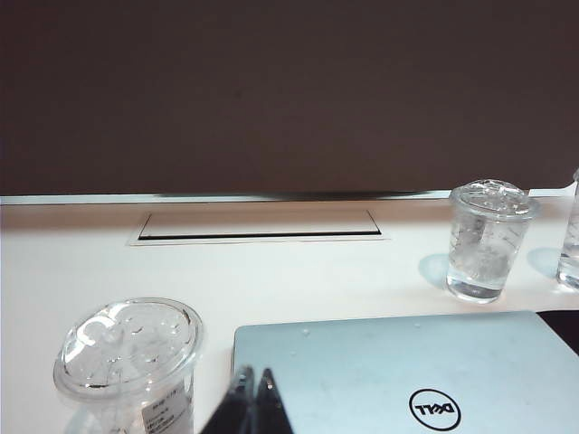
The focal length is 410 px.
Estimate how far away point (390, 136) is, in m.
0.714
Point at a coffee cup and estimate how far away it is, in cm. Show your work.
Location: (128, 363)
Opposite edges: (53, 365), (194, 365)
Span in pixels = 194 - 53 = 141 px
Physical span ≈ 8.5 cm
Distance = focal length * physical span / span in pixels = 410 * 8.5 / 141 = 24.7 cm
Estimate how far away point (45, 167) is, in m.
0.684
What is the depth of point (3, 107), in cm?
62.9
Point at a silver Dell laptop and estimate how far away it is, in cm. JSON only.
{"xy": [407, 371], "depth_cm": 36.8}
